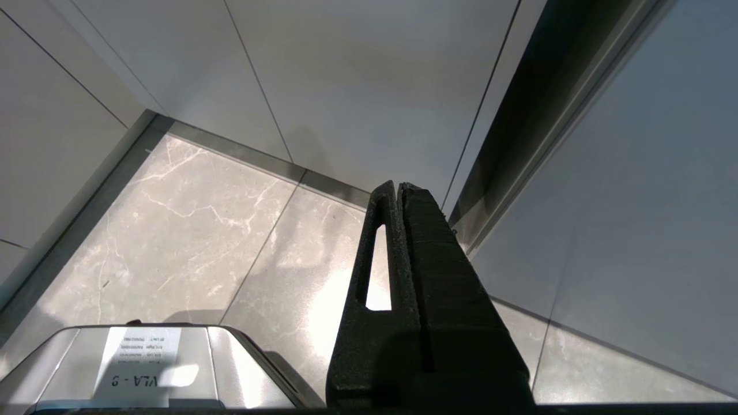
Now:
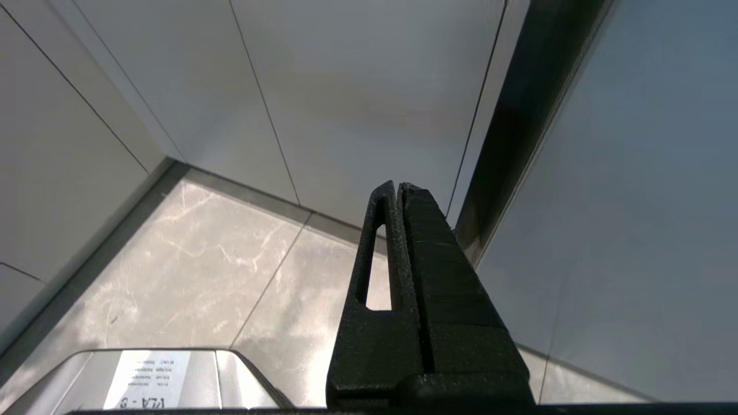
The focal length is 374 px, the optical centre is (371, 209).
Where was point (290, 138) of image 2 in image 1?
[279, 93]
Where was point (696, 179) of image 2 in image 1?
out of view
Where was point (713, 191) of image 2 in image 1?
out of view
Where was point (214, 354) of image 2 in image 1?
[206, 330]
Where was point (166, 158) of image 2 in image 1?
[146, 111]
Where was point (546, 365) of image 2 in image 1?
[547, 328]
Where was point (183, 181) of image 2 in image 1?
[167, 135]
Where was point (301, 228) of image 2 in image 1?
[295, 186]
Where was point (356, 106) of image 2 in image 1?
[352, 60]
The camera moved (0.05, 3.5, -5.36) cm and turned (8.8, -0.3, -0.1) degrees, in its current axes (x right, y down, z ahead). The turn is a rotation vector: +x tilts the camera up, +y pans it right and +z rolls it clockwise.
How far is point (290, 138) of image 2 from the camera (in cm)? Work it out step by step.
Match in image 1: (279, 93)
Lens distortion: small
With the camera's turn undone = (279, 93) rotated by (-8.8, 0.3, 0.1) degrees = (284, 154)
Disparity in y = 154 - 138 = 16 px
Pixels from centre = 154 - 209 = -55 px
Depth = (focal length × move down - pixels from centre × move ahead) / disparity = (374 × 3.5 - (-55) × (-5.36)) / 16 = (1309 - 294.8) / 16 = 1014.2 / 16 = 63.4 cm
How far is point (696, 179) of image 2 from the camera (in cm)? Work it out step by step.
Match in image 1: out of view, so can't triangulate
Depth by eye ≈ 31.2 cm
